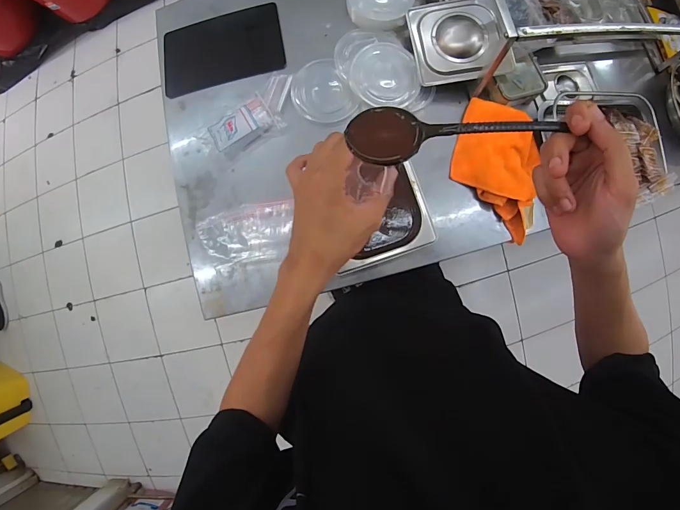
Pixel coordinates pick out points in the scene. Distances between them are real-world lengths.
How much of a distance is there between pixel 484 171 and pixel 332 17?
0.43 m

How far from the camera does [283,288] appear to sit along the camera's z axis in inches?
14.74

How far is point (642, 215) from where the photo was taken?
1525 millimetres

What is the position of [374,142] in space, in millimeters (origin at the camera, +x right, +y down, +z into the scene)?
(23, -73, 248)

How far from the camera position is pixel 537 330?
4.941ft

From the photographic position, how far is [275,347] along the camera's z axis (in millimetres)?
383

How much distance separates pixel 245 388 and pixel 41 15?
2201mm

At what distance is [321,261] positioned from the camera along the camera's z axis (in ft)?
1.16

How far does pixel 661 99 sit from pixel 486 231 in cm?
64.3

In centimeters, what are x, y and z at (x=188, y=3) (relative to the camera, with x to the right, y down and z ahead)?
(-34.9, -58.0, 72.2)

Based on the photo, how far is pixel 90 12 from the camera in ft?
4.71

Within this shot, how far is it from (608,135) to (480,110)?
462 millimetres

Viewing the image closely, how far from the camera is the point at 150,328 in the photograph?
156.5 cm

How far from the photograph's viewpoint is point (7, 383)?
59.20 inches

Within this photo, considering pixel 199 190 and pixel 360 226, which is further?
pixel 199 190

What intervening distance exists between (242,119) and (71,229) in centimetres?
148.8

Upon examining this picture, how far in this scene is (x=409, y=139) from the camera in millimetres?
248

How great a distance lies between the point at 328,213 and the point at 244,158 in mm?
412

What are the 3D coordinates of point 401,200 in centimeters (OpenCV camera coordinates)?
(9.3, -8.2, 58.2)
